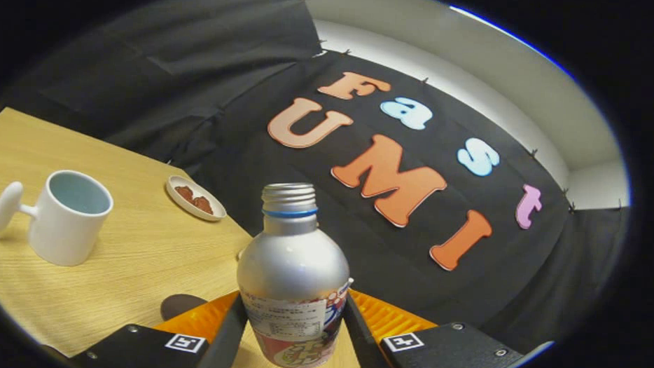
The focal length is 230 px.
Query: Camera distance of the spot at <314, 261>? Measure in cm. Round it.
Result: around 10 centimetres
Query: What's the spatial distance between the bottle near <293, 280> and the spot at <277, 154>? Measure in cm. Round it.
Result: around 84 centimetres
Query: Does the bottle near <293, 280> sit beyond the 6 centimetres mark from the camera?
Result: yes
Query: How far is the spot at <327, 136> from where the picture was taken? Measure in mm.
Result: around 878 millimetres
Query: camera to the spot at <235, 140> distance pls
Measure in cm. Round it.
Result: around 93 centimetres
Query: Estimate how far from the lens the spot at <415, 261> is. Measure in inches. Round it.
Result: around 28 inches
